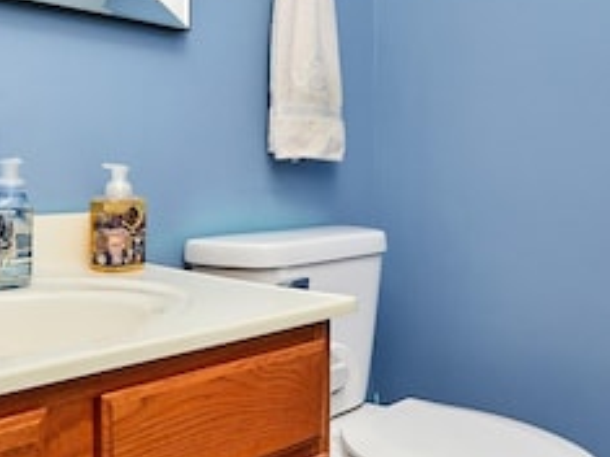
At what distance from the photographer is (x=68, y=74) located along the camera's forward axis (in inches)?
46.1

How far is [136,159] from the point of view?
1.28 meters

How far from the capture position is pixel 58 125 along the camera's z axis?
1164mm

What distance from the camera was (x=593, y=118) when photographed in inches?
55.0

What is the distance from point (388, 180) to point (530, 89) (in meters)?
0.42

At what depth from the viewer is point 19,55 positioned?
1.11 m

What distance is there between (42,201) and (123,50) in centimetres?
29

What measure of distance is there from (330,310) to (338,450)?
1.52ft

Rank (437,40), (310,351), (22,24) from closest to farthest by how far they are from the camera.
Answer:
(310,351), (22,24), (437,40)

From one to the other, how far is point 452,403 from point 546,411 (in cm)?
23

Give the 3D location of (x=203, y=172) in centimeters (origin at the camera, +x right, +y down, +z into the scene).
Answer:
(-19, -11, 139)

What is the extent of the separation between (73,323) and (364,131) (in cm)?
96

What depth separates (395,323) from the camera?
175 cm

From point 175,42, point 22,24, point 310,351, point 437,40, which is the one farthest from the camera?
point 437,40

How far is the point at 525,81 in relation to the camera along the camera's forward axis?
1.49 metres

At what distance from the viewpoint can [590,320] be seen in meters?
1.43

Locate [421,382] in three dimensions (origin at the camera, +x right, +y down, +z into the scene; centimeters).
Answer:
(28, 36, 173)

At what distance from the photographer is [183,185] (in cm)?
135

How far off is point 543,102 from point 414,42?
1.21ft

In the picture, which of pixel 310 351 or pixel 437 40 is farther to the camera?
pixel 437 40

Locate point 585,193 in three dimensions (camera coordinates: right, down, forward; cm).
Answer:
(57, -7, 142)

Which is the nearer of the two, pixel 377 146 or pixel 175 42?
pixel 175 42
